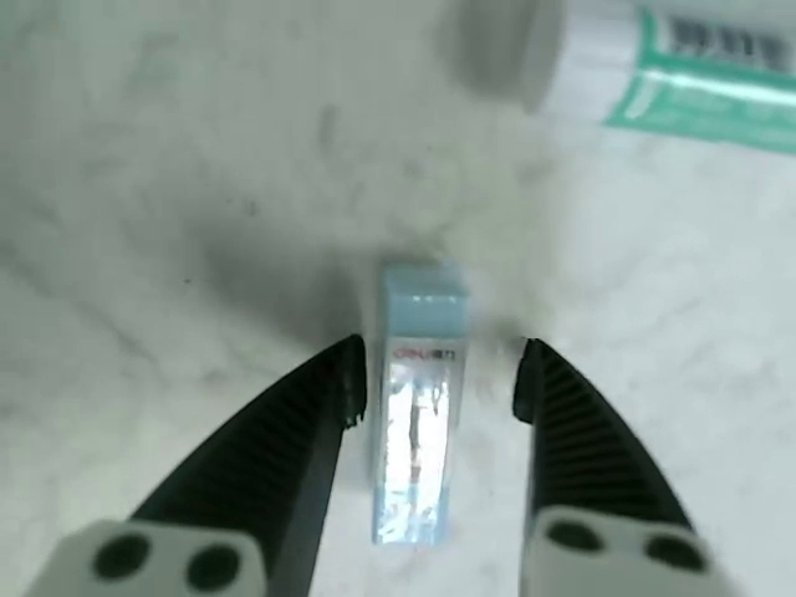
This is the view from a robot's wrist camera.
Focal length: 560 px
The small light-blue box length?
67 mm
how wide would u say the small light-blue box is
18 mm
How far is it from the green-and-white printed strip at pixel (715, 61) over to the small light-blue box at pixel (417, 399)?
88 mm
